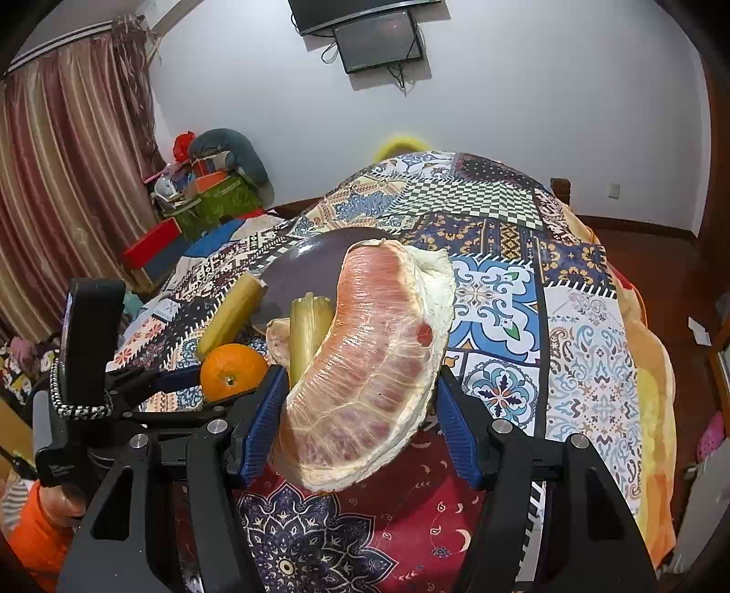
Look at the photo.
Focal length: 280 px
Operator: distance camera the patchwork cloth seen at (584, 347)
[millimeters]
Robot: ~179 mm
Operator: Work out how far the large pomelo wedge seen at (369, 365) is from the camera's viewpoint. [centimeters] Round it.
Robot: ~10 cm
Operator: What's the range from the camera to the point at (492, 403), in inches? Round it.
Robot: ~7 in
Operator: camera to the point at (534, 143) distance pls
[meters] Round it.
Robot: ~1.04 m
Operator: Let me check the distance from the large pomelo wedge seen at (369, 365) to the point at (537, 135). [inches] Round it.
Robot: ~60 in
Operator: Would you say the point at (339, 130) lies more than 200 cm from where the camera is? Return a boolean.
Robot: false
